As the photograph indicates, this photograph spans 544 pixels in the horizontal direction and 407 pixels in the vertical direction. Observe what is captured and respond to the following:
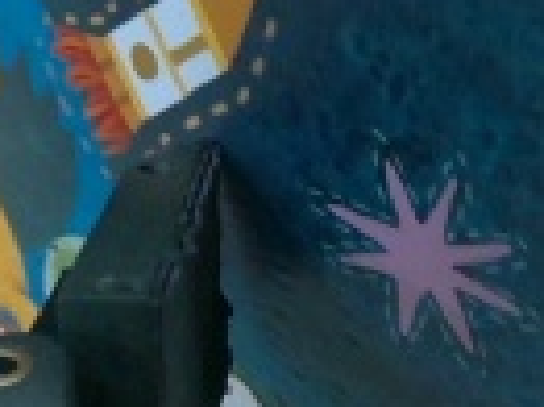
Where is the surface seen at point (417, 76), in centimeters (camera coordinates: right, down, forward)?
(1.2, -1.1, 7.6)

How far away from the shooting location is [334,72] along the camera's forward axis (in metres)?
0.082

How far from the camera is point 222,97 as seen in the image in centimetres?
9.4

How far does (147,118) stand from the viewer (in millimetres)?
105

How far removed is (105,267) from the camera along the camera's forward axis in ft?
0.246

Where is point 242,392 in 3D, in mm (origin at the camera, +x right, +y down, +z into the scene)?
(-4, 24, 118)

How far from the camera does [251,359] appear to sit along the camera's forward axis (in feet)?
0.364

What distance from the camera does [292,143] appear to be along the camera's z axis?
0.293 ft

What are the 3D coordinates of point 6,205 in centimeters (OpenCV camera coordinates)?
(-4.8, 0.0, 16.5)

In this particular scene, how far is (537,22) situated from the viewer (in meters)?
0.067

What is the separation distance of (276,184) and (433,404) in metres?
0.027

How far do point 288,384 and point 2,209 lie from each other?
0.267 ft

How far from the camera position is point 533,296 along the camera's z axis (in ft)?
0.255

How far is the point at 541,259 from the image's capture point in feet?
0.248
